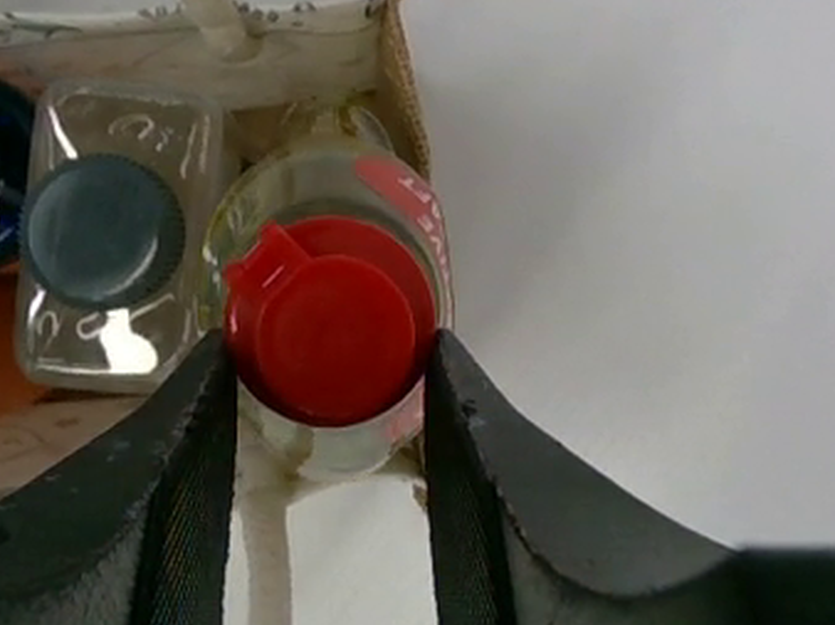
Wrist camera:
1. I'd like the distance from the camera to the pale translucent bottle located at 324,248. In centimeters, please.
Depth: 13.2 cm.
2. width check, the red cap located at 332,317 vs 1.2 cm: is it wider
yes
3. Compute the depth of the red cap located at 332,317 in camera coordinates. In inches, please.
I'd estimate 5.0 in.
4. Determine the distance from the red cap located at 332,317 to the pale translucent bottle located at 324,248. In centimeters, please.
1.1 cm or so.
